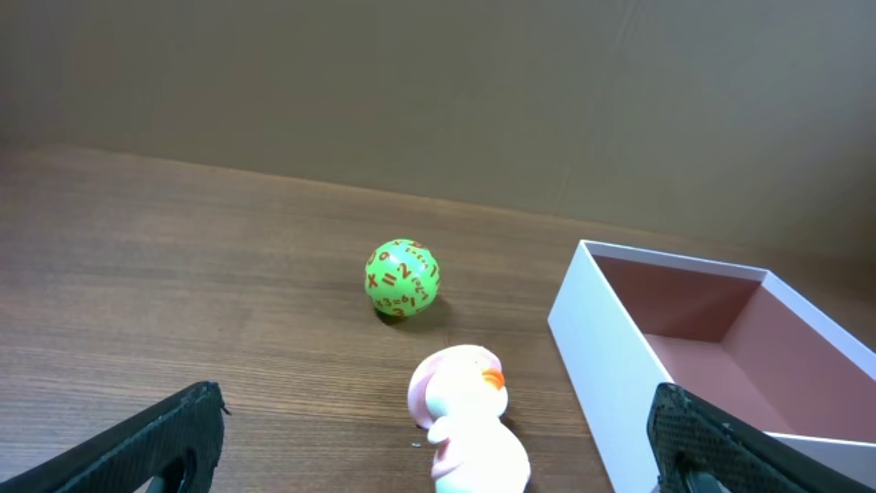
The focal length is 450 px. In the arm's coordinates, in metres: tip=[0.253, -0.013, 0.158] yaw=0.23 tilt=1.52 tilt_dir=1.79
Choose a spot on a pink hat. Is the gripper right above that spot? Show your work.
Pink hat: pixel (423, 377)
Where the gripper would land: below the picture
Gap right in the picture ≈ 0.018 m
Gap up in the picture ≈ 0.141 m
Picture right, in the arm's axes = (cos(yaw), sin(yaw)) = (cos(0.23), sin(0.23)) = (0.974, 0.228)
Picture up, in the arm's axes = (-sin(yaw), cos(yaw)) = (-0.228, 0.974)
Move = gap right * picture right + gap up * picture up = 0.018 * (0.974, 0.228) + 0.141 * (-0.228, 0.974) = (-0.015, 0.141) m
Goal = tip + move = (0.253, -0.013) + (-0.015, 0.141) = (0.238, 0.128) m
Distance to move = sqrt((-0.015)^2 + 0.141^2) = 0.142 m
Lined up (within 0.02 m)? 0.142 >= 0.02, so no
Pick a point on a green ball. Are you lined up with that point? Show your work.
Green ball: pixel (401, 278)
Where the gripper would land: below the picture
Gap right in the picture ≈ -0.005 m
Gap up in the picture ≈ 0.228 m
Picture right, in the arm's axes = (cos(yaw), sin(yaw)) = (cos(0.23), sin(0.23)) = (0.974, 0.228)
Picture up, in the arm's axes = (-sin(yaw), cos(yaw)) = (-0.228, 0.974)
Move = gap right * picture right + gap up * picture up = -0.005 * (0.974, 0.228) + 0.228 * (-0.228, 0.974) = (-0.057, 0.221) m
Goal = tip + move = (0.253, -0.013) + (-0.057, 0.221) = (0.196, 0.208) m
Distance to move = sqrt((-0.057)^2 + 0.221^2) = 0.228 m
Lined up (within 0.02 m)? 0.228 >= 0.02, so no
